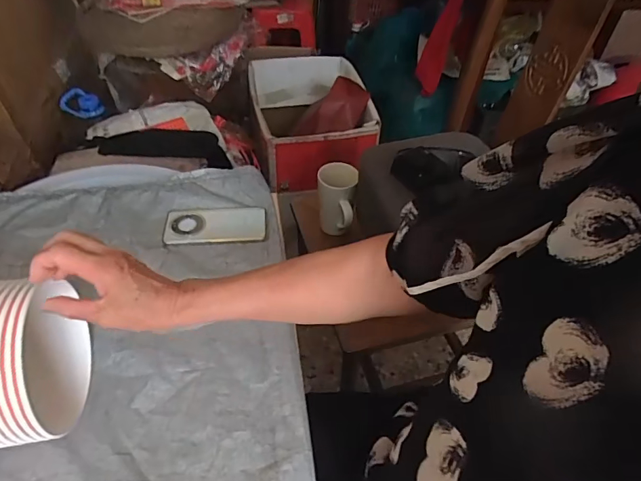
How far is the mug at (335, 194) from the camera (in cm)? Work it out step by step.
Edge pixels: (337, 162), (337, 235)
Actual span ≈ 15.7 cm
Span in the image = 235 - 162 = 73 px
Focal length ≈ 430 px
Distance = focal length * actual span / span in the image = 430 * 15.7 / 73 = 92.5 cm
